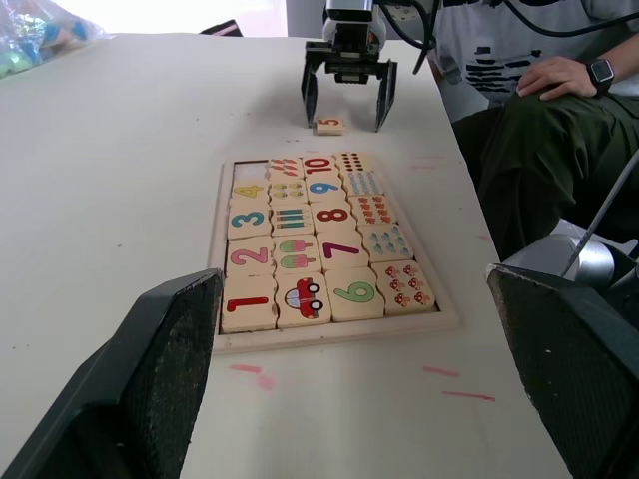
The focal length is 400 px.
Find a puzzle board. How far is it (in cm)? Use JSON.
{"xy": [318, 249], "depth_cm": 24.4}
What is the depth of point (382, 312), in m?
0.206
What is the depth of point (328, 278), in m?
0.224
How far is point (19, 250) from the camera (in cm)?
24.9
